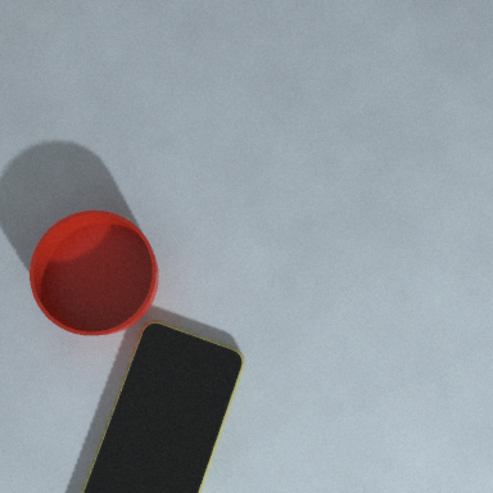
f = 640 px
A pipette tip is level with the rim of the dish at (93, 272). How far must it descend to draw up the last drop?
Around 0.029 m
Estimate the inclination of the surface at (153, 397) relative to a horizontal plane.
Around 0°
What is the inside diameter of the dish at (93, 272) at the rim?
Around 0.071 m
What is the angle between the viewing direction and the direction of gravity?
Around 9°
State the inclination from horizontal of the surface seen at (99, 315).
Around 0°
